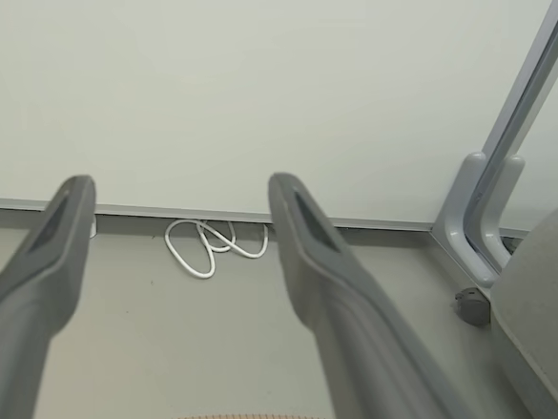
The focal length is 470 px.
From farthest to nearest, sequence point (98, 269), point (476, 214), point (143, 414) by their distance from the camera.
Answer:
point (476, 214) → point (98, 269) → point (143, 414)

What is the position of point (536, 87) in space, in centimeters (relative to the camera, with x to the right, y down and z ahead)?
(43.2, -20.9, 84.0)

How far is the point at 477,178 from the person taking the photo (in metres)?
0.923

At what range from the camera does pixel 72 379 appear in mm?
602

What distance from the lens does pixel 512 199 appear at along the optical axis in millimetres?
991

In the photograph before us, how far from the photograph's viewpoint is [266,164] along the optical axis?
31.69 inches

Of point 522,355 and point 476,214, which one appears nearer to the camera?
point 522,355

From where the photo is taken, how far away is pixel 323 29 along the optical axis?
2.254 feet

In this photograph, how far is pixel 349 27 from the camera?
695mm

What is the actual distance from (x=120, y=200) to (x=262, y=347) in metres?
0.337

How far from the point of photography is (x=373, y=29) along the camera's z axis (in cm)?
70.6

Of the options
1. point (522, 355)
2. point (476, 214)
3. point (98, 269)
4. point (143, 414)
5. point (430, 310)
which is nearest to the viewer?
point (143, 414)

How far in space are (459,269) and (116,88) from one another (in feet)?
2.466

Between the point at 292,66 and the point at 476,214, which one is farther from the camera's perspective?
the point at 476,214

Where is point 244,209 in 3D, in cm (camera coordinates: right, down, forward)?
(-6.3, 0.0, 85.7)

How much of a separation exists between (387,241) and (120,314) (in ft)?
1.876

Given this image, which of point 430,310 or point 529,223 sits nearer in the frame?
point 430,310

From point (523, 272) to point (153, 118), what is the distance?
57.0 cm

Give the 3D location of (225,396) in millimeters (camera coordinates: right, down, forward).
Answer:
(-73, 250, 648)

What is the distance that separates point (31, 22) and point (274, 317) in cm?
58.5

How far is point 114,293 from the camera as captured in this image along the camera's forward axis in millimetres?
734

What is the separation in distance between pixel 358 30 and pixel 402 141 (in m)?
0.227

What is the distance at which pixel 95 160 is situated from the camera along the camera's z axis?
0.727 meters
